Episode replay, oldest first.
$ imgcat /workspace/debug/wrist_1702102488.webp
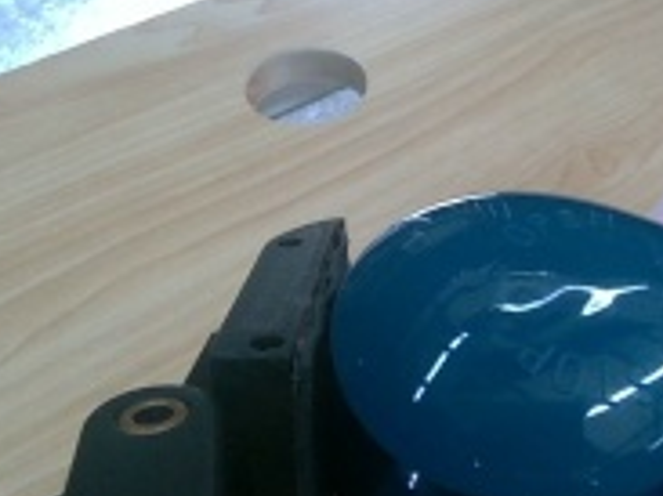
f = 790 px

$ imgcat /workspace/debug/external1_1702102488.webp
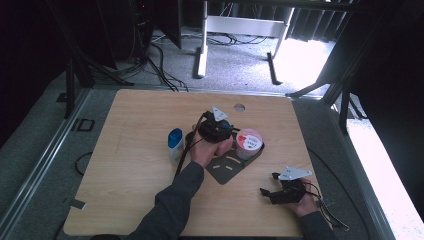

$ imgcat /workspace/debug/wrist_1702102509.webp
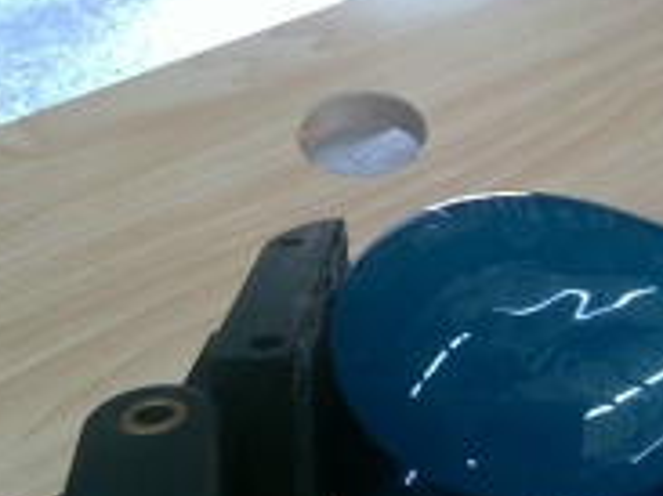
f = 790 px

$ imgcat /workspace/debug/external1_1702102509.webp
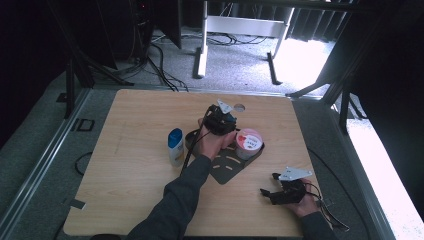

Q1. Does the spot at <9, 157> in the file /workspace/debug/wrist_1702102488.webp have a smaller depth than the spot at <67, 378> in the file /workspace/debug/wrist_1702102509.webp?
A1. No.

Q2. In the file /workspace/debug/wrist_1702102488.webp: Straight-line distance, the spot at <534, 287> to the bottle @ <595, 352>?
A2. 9 mm.

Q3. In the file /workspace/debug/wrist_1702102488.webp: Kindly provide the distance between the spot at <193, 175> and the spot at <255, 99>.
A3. 50 mm.

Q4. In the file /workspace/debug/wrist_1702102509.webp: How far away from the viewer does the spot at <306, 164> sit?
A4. 302 mm.

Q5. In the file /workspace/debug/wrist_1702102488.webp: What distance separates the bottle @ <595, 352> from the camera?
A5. 72 mm.

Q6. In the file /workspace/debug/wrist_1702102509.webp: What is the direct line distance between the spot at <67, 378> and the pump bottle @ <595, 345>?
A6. 207 mm.

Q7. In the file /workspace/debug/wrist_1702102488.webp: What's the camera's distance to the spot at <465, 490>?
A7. 70 mm.

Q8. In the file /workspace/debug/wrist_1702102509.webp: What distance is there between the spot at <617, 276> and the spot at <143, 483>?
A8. 48 mm.

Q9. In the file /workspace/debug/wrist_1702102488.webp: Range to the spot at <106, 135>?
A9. 319 mm.

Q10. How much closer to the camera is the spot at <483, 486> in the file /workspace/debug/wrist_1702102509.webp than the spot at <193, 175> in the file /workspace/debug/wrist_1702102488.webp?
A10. 231 mm.

